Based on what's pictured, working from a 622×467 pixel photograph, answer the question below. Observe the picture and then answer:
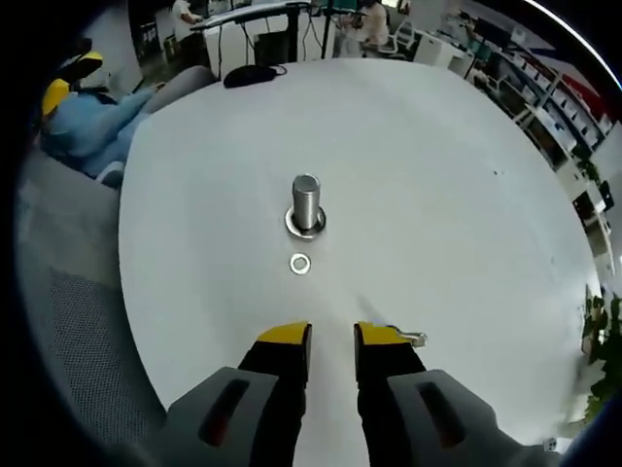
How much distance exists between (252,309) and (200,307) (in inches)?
1.96

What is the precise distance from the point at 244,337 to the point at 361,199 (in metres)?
0.172

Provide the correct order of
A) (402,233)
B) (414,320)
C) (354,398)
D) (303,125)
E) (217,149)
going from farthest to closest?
1. (303,125)
2. (217,149)
3. (402,233)
4. (414,320)
5. (354,398)

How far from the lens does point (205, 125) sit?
0.250m

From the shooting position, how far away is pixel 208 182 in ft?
0.670

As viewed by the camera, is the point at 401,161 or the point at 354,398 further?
the point at 401,161

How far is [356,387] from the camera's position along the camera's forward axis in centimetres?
13.5

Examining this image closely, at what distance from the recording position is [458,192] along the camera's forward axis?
0.234 metres

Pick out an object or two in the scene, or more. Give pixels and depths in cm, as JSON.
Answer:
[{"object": "short upright silver threaded stud", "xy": [306, 202], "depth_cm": 14.1}, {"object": "broad white tabletop", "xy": [437, 195], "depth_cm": 22.6}, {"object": "small flat silver metal washer", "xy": [300, 263], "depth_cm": 17.6}]

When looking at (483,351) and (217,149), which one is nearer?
(483,351)

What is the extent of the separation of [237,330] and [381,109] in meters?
0.370

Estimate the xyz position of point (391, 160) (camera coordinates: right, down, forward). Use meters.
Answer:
(0.083, -0.094, 0.242)

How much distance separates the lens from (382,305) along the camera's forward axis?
16.7cm

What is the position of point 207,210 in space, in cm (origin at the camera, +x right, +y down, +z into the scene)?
(-12.3, -2.4, 18.9)

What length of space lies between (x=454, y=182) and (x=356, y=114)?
0.179 meters

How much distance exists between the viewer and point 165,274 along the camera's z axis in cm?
15.6

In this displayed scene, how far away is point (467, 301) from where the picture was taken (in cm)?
17.3

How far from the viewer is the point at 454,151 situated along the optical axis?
27.5cm
